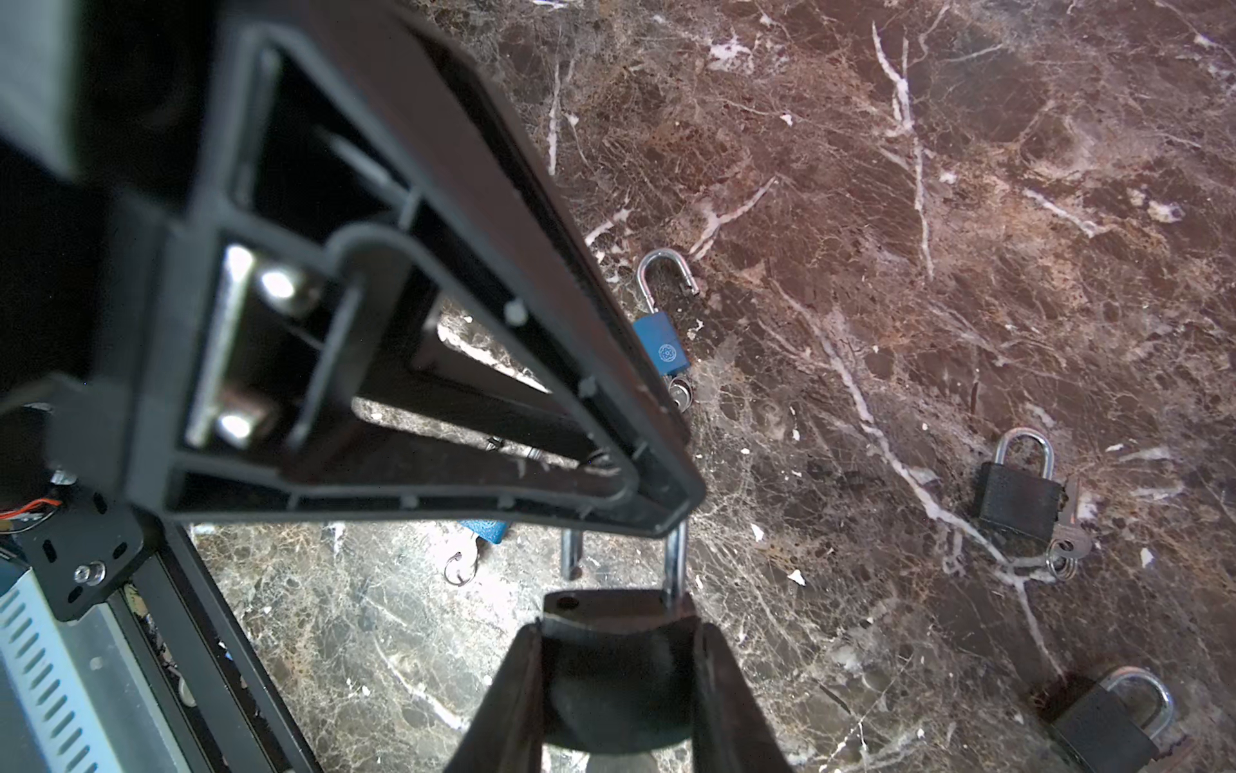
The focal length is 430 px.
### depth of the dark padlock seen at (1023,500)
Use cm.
21.1 cm

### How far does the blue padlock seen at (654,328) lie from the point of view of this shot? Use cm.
24.8 cm

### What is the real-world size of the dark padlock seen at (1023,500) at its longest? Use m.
0.052 m

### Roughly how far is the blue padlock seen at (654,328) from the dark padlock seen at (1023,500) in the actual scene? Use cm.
19.9 cm

